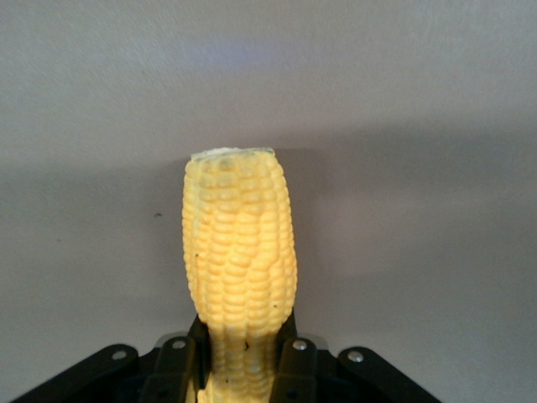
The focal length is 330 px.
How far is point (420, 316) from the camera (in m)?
0.183
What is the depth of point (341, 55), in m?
0.142
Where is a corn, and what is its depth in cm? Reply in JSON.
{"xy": [237, 226], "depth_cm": 11.5}
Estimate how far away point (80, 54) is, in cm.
14.2
